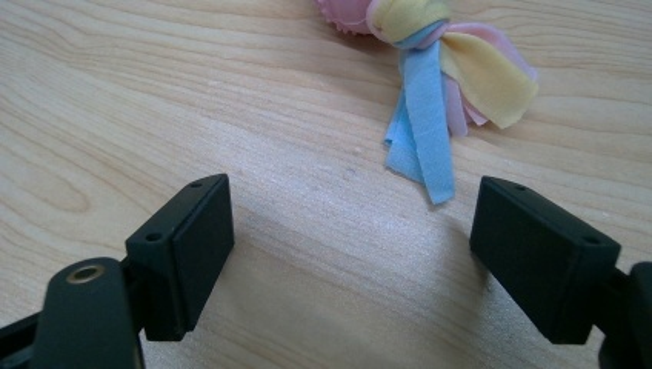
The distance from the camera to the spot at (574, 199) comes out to 10.8 centimetres.
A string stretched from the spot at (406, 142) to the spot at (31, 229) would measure 12.2 centimetres.
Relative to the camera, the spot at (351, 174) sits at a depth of 11.2 centimetres.
